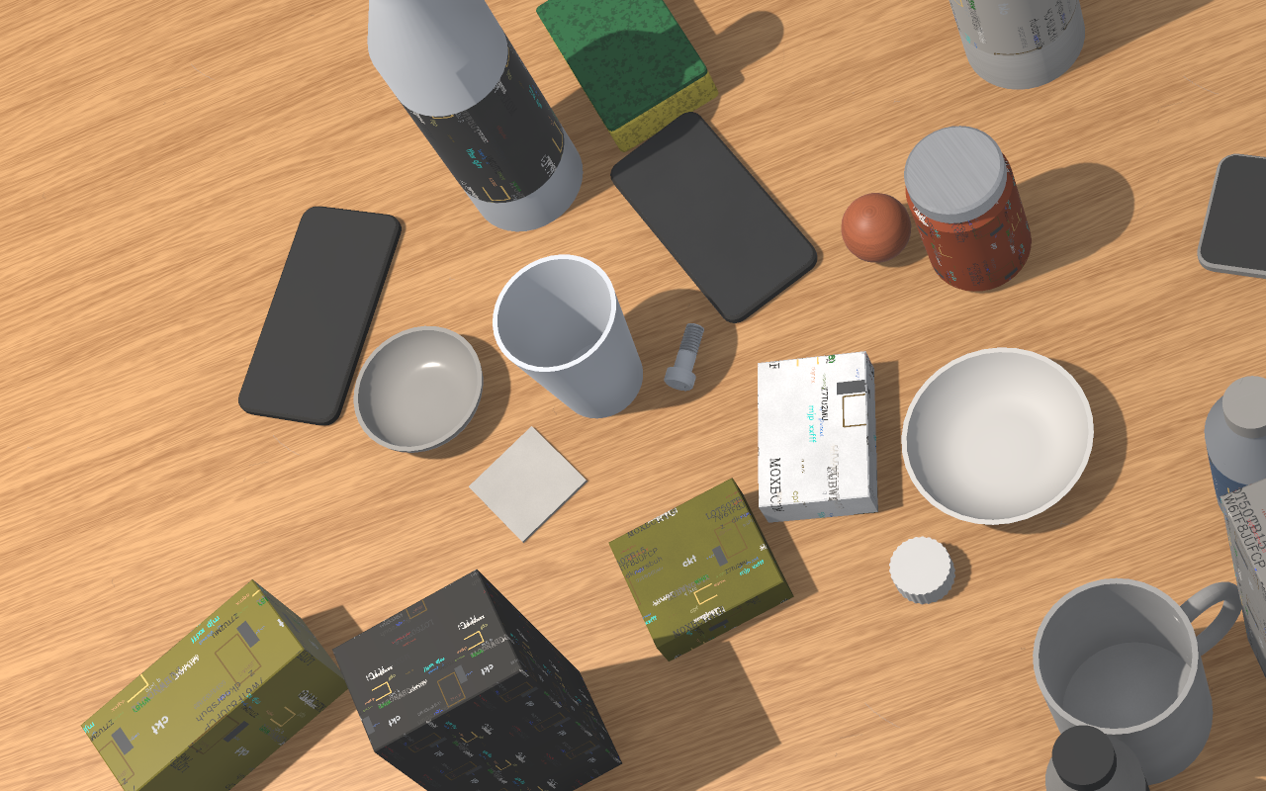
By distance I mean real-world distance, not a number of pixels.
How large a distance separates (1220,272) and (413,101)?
1.600 feet

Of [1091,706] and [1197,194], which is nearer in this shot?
[1091,706]

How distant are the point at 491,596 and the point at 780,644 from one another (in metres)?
0.21

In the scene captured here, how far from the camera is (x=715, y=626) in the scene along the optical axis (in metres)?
1.41

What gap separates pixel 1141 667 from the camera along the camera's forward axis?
133.9 centimetres

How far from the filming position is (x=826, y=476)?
1.42 meters

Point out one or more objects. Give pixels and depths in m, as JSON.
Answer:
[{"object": "cup", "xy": [564, 328], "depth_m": 1.502}, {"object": "phone", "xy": [713, 217], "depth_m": 1.530}]

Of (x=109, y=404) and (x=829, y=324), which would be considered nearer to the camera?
(x=829, y=324)

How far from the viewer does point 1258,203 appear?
142.8 cm

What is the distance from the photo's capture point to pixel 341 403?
1.56 meters

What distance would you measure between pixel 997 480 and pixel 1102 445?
64 mm

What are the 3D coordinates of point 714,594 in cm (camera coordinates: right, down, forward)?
(4.7, 11.6, 140.3)

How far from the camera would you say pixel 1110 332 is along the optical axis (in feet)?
4.69

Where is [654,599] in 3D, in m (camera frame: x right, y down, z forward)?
(0.012, 0.119, 1.413)

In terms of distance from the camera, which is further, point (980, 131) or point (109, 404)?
point (109, 404)

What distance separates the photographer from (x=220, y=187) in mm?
1662

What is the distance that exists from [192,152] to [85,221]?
0.09 m

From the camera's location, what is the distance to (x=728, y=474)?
1.46 m
